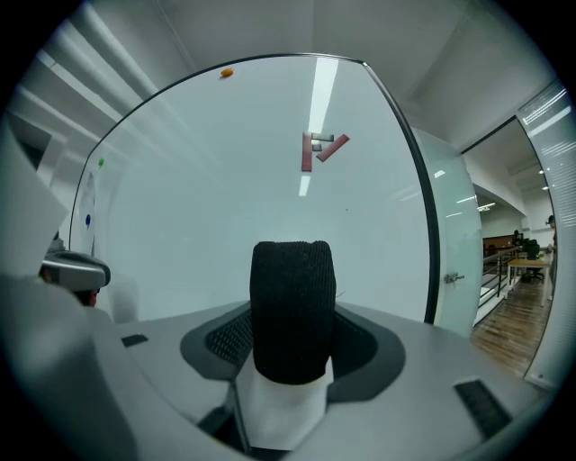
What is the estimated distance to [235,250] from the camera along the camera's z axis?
129mm

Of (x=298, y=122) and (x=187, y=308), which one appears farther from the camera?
(x=298, y=122)

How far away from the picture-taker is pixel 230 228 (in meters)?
0.131

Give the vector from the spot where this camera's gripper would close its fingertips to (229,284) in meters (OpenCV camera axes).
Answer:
(-0.054, -0.001, 0.018)

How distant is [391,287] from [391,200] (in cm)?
9.6

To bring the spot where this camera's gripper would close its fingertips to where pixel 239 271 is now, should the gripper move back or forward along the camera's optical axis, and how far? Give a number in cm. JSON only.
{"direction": "forward", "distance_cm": 2.0}

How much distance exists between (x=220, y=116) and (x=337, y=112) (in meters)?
0.168

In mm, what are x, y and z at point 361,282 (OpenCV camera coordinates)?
(71, 50, 122)

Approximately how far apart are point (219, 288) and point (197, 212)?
0.285 feet

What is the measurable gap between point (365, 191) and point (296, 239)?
9.1 centimetres

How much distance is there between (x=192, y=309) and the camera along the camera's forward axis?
0.122 metres

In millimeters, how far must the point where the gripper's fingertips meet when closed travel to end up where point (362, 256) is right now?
86

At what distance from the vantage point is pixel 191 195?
0.451 ft

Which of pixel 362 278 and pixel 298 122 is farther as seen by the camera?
pixel 298 122

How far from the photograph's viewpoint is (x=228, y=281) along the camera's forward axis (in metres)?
0.125

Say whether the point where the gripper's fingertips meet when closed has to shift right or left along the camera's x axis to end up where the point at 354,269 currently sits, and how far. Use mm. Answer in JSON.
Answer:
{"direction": "right", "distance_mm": 70}

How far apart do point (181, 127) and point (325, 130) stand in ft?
0.745

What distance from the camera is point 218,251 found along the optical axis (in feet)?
0.423

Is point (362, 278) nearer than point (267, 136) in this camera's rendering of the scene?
Yes

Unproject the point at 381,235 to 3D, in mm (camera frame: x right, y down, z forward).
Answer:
(95, 3, 127)

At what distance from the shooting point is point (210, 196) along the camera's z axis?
13.6 cm

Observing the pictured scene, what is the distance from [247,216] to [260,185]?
0.036 meters

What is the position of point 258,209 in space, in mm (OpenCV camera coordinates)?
(-31, -23, 133)

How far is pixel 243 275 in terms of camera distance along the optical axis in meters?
0.126

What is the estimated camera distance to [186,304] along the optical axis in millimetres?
123
